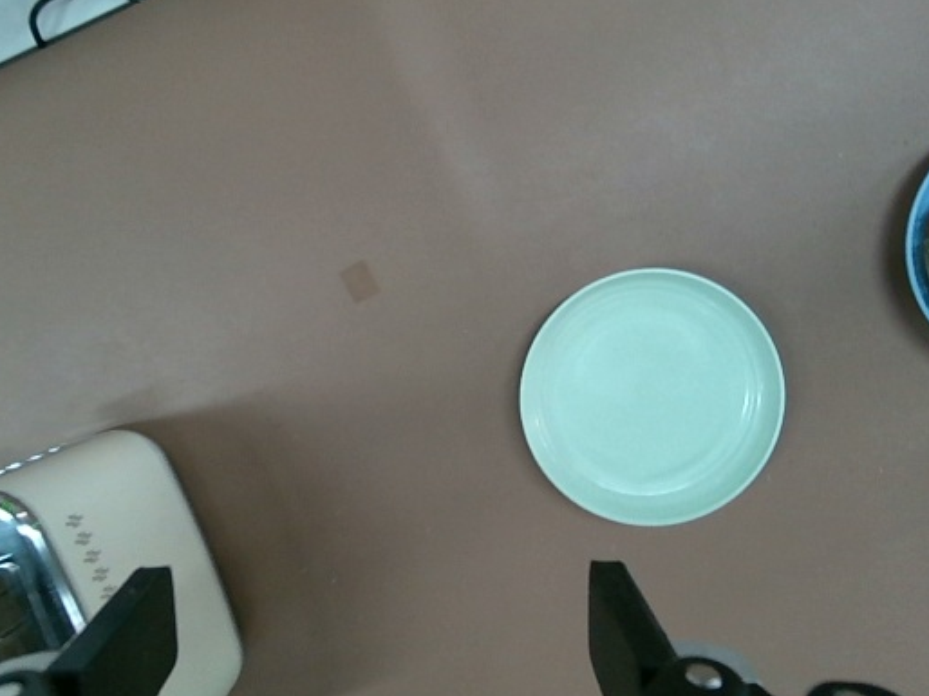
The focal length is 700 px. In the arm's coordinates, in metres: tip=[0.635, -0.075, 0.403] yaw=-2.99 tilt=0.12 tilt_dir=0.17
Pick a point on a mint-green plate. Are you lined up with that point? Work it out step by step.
Mint-green plate: pixel (651, 378)
Spot straight below the gripper: (480, 345)
Gap right in the image ≈ 0.136 m
Gap up in the image ≈ -0.027 m
Image right, in the arm's axes = (cos(yaw), sin(yaw)) = (cos(-2.99), sin(-2.99)) = (-0.989, -0.151)
Image up, in the arm's axes = (-sin(yaw), cos(yaw)) = (0.151, -0.989)
Move = gap right · image right + gap up · image up = 0.136 · (-0.989, -0.151) + (-0.027) · (0.151, -0.989) = (-0.139, 0.006) m
Target = tip + move = (0.635, -0.075) + (-0.139, 0.006) = (0.496, -0.069) m
Length of the move = √((-0.139)² + 0.006²) = 0.139 m
Lined up (within 0.02 m)? 0.139 ≥ 0.02, so no
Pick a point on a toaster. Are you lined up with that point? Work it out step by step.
Toaster: pixel (13, 555)
Spot straight below the gripper: (480, 345)
Gap right in the image ≈ -0.277 m
Gap up in the image ≈ -0.104 m
Image right, in the arm's axes = (cos(yaw), sin(yaw)) = (cos(-2.99), sin(-2.99)) = (-0.989, -0.151)
Image up, in the arm's axes = (-sin(yaw), cos(yaw)) = (0.151, -0.989)
Move = gap right · image right + gap up · image up = -0.277 · (-0.989, -0.151) + (-0.104) · (0.151, -0.989) = (0.258, 0.145) m
Target = tip + move = (0.635, -0.075) + (0.258, 0.145) = (0.893, 0.070) m
Length of the move = √(0.258² + 0.145²) = 0.296 m
Lined up (within 0.02 m)? 0.296 ≥ 0.02, so no
